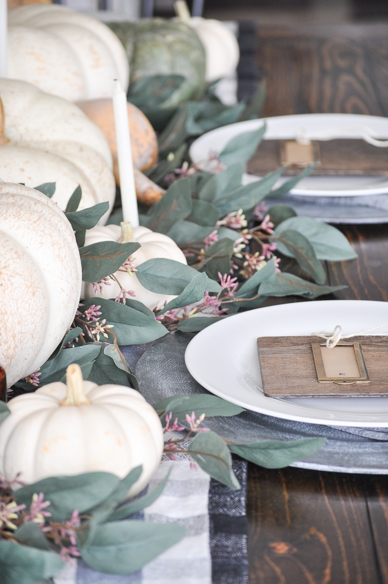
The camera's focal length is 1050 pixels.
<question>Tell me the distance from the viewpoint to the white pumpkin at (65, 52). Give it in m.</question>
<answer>~1.48 m</answer>
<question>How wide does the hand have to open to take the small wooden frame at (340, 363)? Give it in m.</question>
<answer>~0.05 m</answer>
